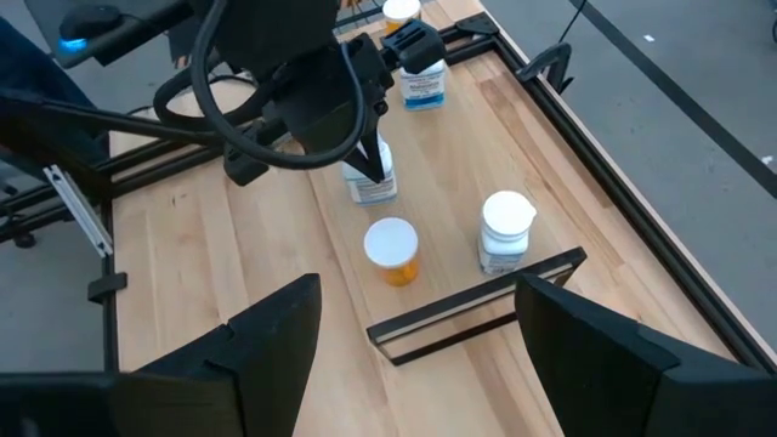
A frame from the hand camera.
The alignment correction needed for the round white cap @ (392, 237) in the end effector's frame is 0.5 centimetres left and 7.5 centimetres down.
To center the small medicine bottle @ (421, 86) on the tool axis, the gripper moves 3.0 centimetres right and 4.1 centimetres up.
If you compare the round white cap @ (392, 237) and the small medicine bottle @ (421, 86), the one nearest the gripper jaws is the round white cap.
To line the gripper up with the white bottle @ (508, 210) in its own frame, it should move 8.7 centimetres right and 4.7 centimetres down.
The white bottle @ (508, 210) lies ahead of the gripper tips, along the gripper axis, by 20.2 centimetres.
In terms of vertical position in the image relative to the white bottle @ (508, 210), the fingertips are further down.
